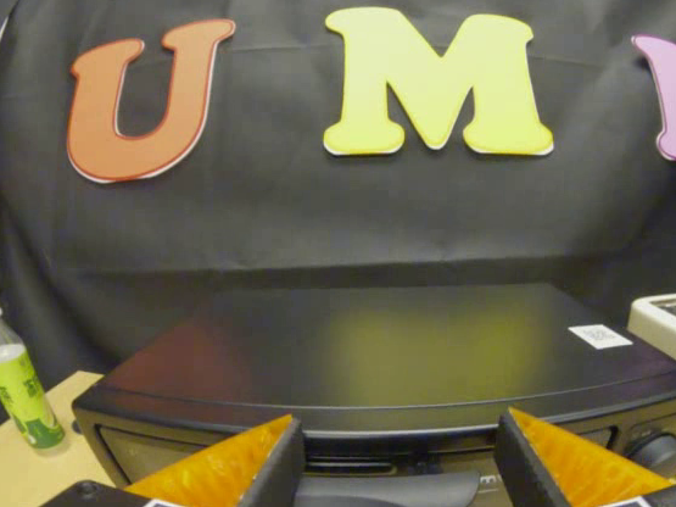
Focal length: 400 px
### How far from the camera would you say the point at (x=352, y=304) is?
Close to 30.1 cm.

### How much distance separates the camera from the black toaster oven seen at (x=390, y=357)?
About 20.1 cm.

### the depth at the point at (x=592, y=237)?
Its depth is about 51.1 cm.

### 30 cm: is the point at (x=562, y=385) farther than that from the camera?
no

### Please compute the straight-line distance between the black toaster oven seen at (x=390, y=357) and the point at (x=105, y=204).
Estimated: 54.8 cm.

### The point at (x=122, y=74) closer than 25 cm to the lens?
no

